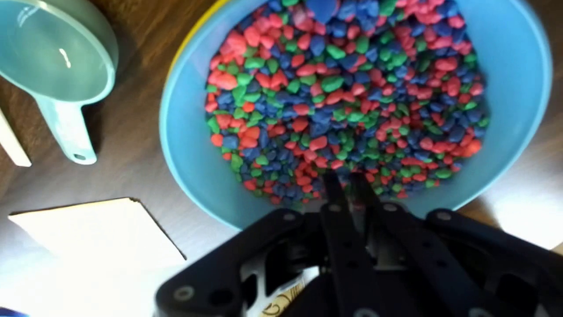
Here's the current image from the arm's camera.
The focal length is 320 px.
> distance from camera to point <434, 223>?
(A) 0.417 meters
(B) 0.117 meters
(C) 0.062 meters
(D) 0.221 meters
B
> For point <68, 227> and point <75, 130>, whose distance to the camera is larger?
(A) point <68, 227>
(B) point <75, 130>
A
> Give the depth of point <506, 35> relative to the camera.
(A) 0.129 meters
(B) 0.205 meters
A
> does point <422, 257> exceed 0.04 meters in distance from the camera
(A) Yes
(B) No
A
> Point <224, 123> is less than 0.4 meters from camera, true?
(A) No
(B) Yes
B
